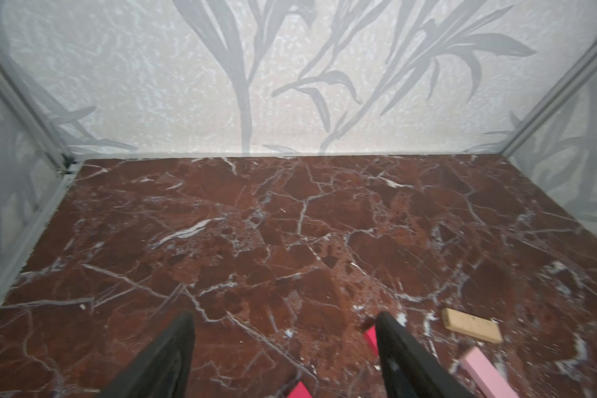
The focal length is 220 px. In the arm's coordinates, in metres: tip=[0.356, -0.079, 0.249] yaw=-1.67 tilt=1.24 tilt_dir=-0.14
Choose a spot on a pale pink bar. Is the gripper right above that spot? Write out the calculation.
Pale pink bar: pixel (493, 384)
Going straight down, the gripper lands at: (261, 394)
Offset right in the image ≈ 0.302 m
Offset up in the image ≈ 0.007 m
Image right, in the arm's axes = (cos(yaw), sin(yaw)) = (cos(-1.67), sin(-1.67)) = (-0.099, -0.995)
Image up, in the arm's axes = (-sin(yaw), cos(yaw)) = (0.995, -0.099)
Move = offset right × image right + offset up × image up = 0.302 × (-0.099, -0.995) + 0.007 × (0.995, -0.099) = (-0.023, -0.301) m
Goal = tip + move = (0.356, -0.079) + (-0.023, -0.301) = (0.333, -0.380) m
Distance to move = √((-0.023)² + (-0.301)²) = 0.302 m
Lined up (within 0.02 m)? 0.302 ≥ 0.02, so no
